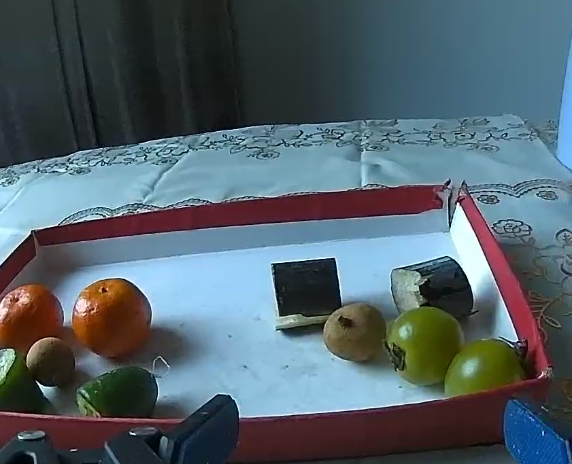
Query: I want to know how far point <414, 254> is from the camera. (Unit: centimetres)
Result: 32.0 centimetres
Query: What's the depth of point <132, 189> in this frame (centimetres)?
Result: 51.2 centimetres
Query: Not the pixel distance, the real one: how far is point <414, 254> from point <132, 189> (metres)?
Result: 0.314 metres
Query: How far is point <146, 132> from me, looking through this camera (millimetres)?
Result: 1179 millimetres
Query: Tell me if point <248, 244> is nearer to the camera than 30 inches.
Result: yep
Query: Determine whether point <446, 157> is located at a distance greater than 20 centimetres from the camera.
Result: yep
